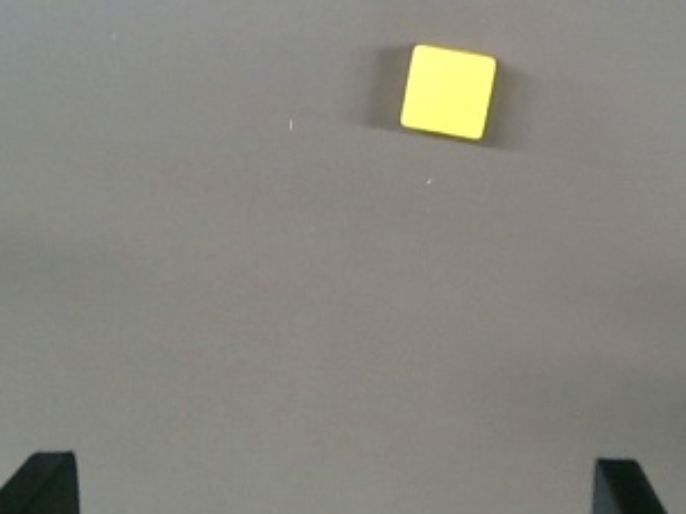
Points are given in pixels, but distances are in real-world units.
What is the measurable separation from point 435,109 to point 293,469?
0.922 ft

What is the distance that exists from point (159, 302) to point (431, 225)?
19.5 centimetres

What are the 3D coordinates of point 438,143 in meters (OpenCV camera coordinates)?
(0.062, -0.074, 0.568)

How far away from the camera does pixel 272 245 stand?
599 mm

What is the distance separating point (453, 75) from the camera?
0.51 metres

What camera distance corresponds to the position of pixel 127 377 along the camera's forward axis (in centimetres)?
63.6

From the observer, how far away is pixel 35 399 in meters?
0.65

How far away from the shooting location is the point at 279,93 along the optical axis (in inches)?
22.52

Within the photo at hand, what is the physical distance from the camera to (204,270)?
0.61m

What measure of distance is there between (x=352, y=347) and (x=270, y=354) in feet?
0.19

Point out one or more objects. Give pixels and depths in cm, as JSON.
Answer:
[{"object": "block", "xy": [449, 93], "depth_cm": 51.2}]

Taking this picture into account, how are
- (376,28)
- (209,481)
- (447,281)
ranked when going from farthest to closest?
1. (209,481)
2. (447,281)
3. (376,28)

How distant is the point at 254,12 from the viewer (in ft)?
1.84

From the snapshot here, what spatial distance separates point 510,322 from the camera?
1.943 ft

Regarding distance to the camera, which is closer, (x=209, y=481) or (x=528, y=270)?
(x=528, y=270)

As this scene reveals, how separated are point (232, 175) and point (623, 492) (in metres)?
0.48

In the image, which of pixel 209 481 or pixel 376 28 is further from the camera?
pixel 209 481

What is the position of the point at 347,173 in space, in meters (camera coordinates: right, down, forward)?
(0.003, -0.056, 0.580)
